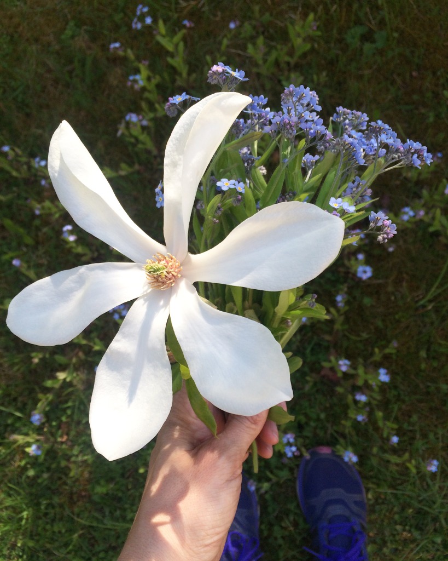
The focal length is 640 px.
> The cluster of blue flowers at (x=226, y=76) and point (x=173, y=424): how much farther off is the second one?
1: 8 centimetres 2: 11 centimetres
2: 11 centimetres
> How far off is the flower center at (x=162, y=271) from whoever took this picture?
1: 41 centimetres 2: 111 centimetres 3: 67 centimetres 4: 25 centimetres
1: 41 centimetres
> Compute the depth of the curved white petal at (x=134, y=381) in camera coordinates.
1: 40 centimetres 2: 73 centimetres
1: 40 centimetres
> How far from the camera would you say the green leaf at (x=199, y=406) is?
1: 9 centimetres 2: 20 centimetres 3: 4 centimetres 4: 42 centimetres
4: 42 centimetres
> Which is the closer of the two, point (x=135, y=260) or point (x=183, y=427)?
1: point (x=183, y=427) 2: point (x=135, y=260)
2: point (x=135, y=260)
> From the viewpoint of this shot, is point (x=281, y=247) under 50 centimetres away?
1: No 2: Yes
2: Yes
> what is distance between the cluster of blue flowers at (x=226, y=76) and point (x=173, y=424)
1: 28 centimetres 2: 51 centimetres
1: 28 centimetres
